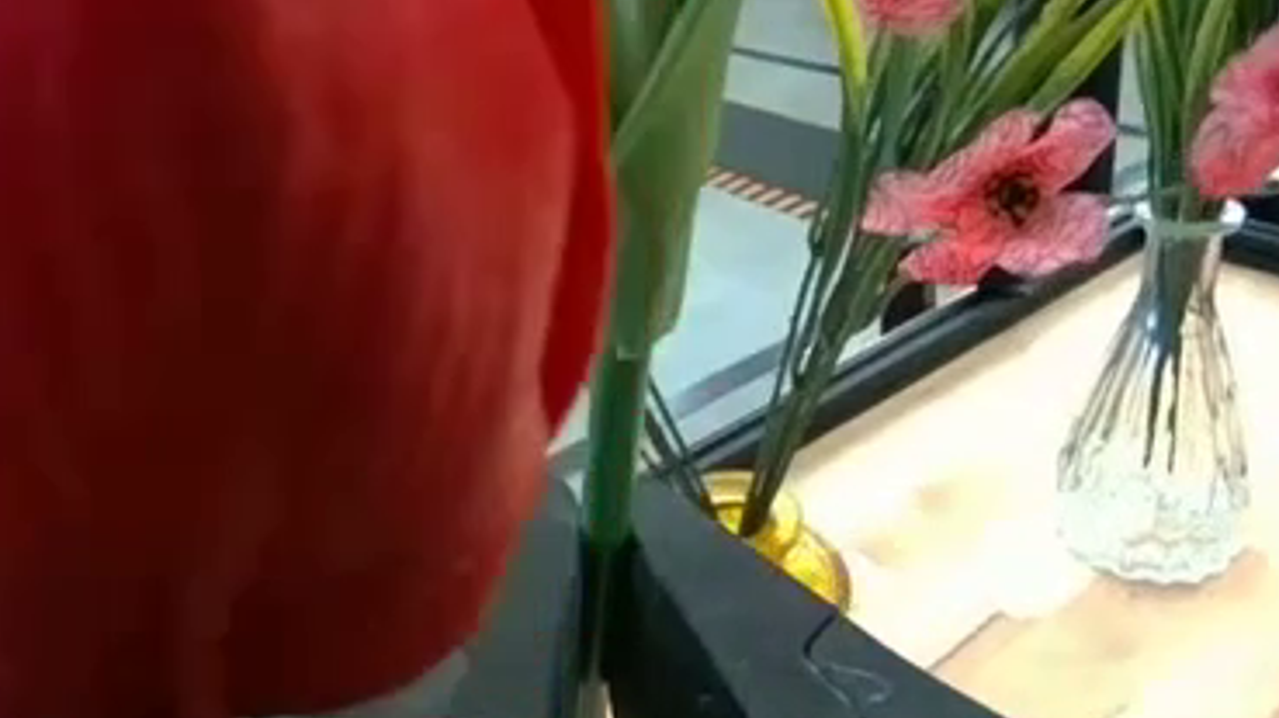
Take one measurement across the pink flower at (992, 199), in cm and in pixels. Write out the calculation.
Real size ≈ 2.0 cm
Edge pixels: (982, 134), (1003, 265)
Apparent size = sqrt((1003 - 982)^2 + (265 - 134)^2) = 133 px
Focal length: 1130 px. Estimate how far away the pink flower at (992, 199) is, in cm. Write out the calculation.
Distance = focal length * real size / apparent size = 1130 * 2.0 / 133 = 17.0 cm
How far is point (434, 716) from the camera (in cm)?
6.2
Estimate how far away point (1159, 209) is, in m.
0.386
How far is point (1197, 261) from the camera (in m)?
0.388
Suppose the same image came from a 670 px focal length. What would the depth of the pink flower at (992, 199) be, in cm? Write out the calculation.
Distance = focal length * real size / apparent size = 670 * 2.0 / 133 = 10.1 cm
